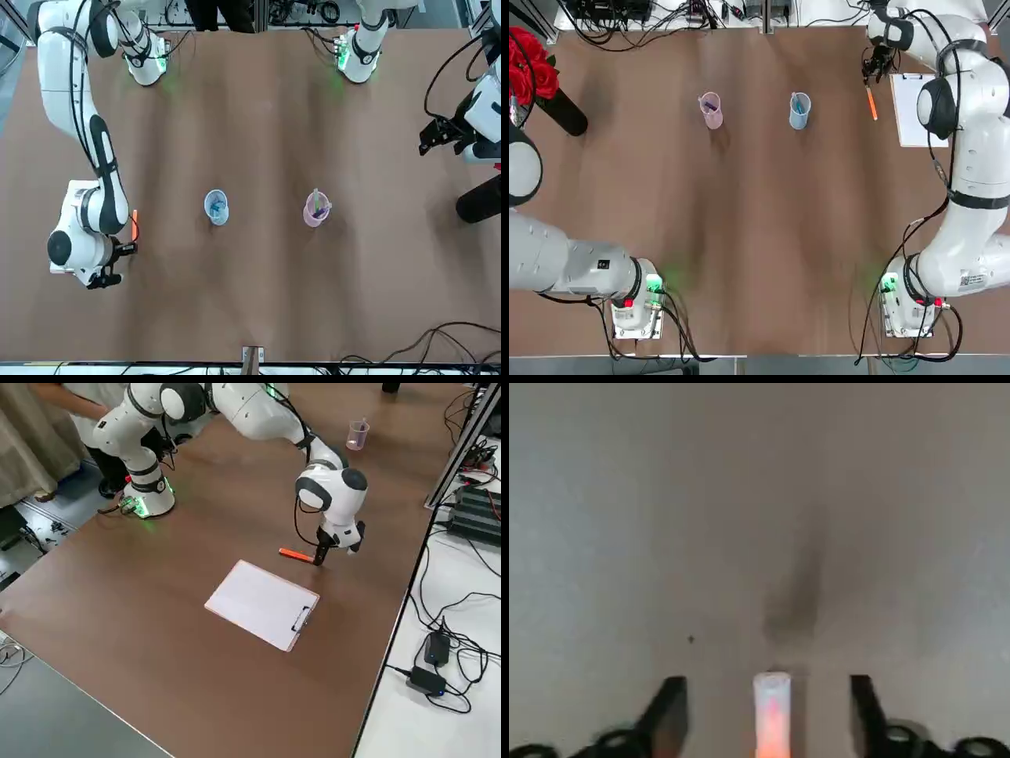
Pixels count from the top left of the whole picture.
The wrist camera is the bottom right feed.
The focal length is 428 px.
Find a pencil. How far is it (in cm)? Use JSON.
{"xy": [768, 740], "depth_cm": 18.5}
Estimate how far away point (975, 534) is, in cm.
16.7
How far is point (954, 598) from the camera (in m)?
0.174
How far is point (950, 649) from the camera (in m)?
0.180
